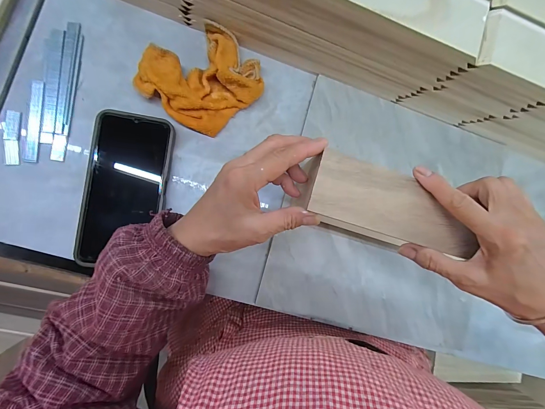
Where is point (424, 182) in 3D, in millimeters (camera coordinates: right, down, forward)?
(135, -19, 229)

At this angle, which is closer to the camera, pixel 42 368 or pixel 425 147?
pixel 42 368

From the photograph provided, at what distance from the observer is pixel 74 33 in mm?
292

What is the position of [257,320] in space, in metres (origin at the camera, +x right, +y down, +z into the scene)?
(-0.019, 0.150, 0.335)

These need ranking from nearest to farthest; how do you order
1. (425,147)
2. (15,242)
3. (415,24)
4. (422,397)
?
(422,397) → (415,24) → (15,242) → (425,147)

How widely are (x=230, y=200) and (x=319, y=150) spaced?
8.8cm

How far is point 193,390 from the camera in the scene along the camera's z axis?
18.1cm

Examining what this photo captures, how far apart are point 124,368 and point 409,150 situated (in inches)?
15.67

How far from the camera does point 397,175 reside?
0.23 m

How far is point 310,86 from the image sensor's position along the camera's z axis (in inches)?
13.40

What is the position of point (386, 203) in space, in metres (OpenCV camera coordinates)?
(0.101, -0.001, 0.229)

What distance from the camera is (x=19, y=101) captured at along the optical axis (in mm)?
284

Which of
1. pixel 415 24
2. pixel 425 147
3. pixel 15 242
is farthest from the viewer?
pixel 425 147

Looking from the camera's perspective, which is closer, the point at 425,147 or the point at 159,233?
the point at 159,233

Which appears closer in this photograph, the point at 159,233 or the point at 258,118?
the point at 159,233

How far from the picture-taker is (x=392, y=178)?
0.23 m

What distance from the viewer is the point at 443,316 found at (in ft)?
1.17

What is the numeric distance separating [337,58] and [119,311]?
0.33m

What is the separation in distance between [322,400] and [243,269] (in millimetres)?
177

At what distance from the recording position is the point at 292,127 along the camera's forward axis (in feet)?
1.10

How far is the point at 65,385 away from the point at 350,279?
0.970ft

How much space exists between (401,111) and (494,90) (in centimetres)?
9.7

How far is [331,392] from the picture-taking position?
16.7cm
